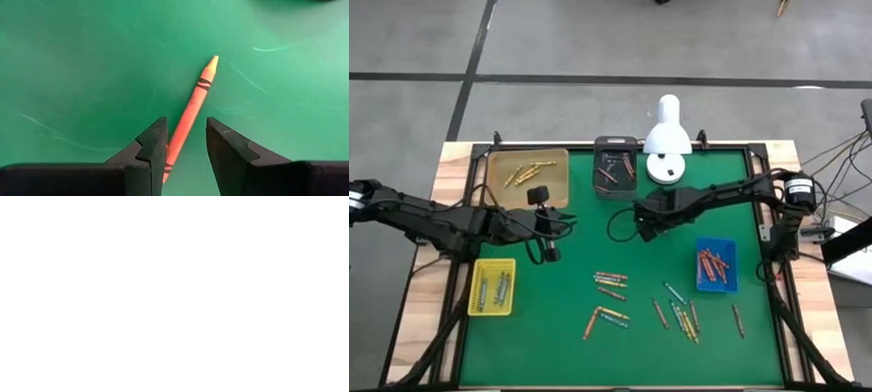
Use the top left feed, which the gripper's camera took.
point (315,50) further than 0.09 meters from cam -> Yes
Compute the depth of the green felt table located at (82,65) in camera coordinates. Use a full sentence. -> The green felt table located at (82,65) is at a depth of 0.115 meters.
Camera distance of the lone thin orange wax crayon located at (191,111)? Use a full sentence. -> The estimated depth of the lone thin orange wax crayon located at (191,111) from the camera is 0.120 meters.
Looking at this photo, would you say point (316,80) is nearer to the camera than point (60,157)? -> No
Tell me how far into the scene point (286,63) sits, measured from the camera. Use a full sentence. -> The range from the camera to point (286,63) is 0.133 meters.
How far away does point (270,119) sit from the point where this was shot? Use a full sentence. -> From the lens, point (270,119) is about 0.133 meters away.
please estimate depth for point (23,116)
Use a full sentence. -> The photo places point (23,116) at a depth of 0.111 meters.
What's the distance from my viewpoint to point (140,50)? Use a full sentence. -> Point (140,50) appears at a camera distance of 0.119 meters.
